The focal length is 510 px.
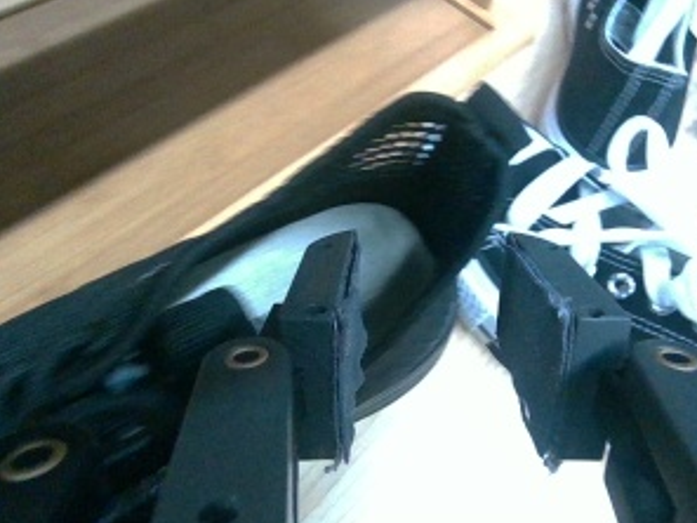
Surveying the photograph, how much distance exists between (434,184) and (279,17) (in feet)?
0.75

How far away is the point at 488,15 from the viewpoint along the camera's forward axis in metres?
0.33

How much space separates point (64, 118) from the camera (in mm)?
270

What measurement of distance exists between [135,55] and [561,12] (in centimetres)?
28.5

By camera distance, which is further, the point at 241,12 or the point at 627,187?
the point at 241,12

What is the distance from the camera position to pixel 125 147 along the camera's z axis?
0.869ft

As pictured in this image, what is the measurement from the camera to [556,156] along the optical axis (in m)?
0.22

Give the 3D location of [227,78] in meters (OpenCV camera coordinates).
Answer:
(-0.068, -0.103, 0.293)

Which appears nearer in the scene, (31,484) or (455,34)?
(31,484)

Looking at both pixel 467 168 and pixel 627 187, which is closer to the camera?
pixel 467 168

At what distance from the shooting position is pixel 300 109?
0.936 feet

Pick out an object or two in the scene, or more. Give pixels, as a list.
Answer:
- soft black shoe (239, 269)

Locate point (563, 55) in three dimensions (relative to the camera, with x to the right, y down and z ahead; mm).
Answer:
(144, -138, 331)

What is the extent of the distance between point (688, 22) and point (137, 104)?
0.29m

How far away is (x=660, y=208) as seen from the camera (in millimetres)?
185

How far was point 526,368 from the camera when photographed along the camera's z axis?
0.09 m

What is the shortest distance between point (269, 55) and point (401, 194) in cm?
19.4

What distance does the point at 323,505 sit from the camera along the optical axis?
0.647 ft
